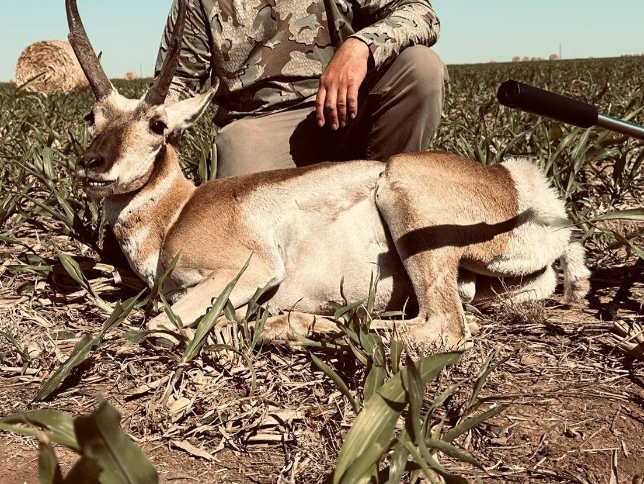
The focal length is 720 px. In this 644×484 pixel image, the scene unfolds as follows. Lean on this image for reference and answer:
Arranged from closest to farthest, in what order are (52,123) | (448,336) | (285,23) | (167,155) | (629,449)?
(629,449)
(448,336)
(167,155)
(285,23)
(52,123)

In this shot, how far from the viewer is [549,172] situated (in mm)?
4582

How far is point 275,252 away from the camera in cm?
366

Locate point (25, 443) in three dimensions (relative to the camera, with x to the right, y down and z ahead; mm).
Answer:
(-943, 636, 2284)

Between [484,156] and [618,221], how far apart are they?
89 centimetres

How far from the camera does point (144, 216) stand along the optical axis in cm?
378

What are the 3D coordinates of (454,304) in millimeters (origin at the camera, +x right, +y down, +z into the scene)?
(586, 272, 3376)

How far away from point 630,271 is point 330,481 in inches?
87.9

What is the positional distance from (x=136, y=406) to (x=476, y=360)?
1.34 meters

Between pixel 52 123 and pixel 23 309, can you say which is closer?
pixel 23 309

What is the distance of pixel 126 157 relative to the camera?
3.59 meters

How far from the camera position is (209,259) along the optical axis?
3569mm

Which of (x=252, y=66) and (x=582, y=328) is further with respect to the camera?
(x=252, y=66)

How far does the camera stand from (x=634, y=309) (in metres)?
3.54

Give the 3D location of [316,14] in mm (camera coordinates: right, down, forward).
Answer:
(-37, -1571, 4887)

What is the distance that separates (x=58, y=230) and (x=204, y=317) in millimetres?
2038

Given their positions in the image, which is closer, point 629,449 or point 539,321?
point 629,449

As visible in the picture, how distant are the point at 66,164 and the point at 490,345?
11.1ft

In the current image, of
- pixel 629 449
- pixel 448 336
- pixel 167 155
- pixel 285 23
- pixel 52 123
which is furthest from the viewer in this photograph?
pixel 52 123

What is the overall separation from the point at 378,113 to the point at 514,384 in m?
2.38

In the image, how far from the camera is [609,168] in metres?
5.26

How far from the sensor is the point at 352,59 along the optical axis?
3.93 metres

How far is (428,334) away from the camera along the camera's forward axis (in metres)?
3.25
